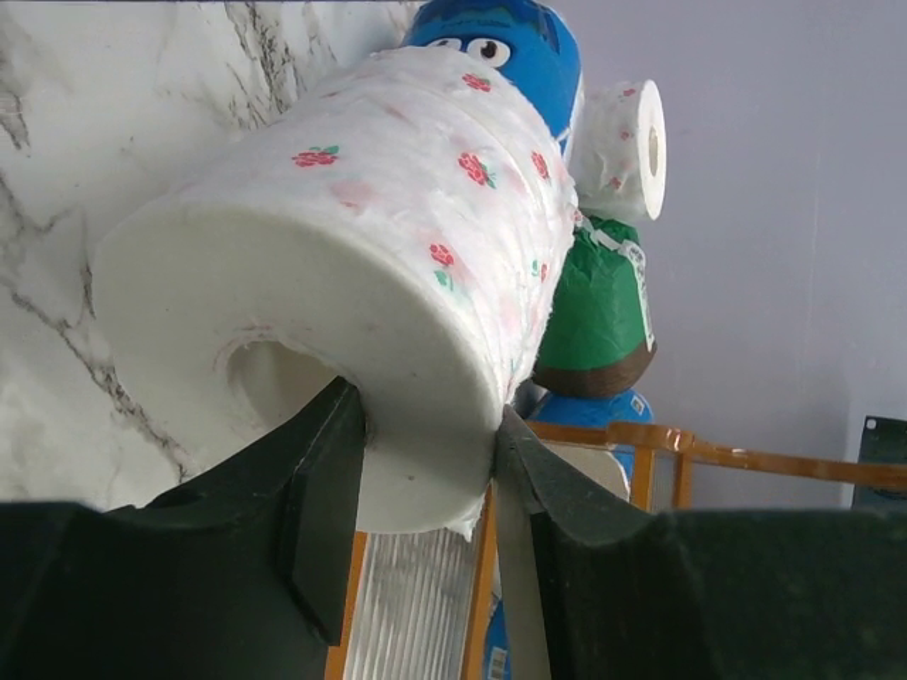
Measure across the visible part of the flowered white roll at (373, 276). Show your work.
Physical size ≈ 10.9 cm
Edge pixels: (158, 200), (541, 336)
Size in the image = √((541 - 158)² + (336 - 200)²) = 406 px
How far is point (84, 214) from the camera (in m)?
0.192
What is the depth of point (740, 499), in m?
0.633
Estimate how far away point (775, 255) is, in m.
0.540
